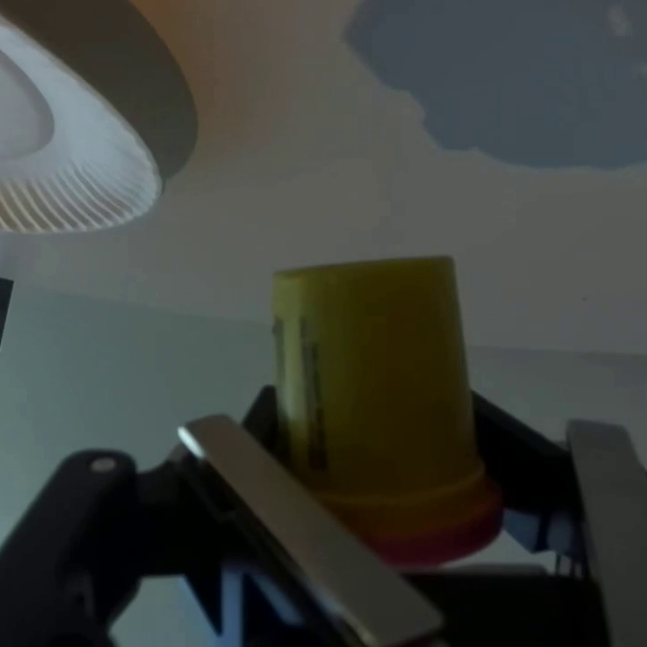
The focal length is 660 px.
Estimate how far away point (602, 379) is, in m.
0.495
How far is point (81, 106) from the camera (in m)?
0.197
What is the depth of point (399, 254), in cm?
31.8
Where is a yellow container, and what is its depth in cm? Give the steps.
Pixel: (376, 420)
Opposite edges: (280, 433), (470, 395)
Size in pixels = sqrt((470 - 280)^2 + (433 - 395)^2) = 194 px
True size ≈ 3.8 cm
Depth = focal length * true size / size in pixels = 660 * 3.8 / 194 = 12.9 cm
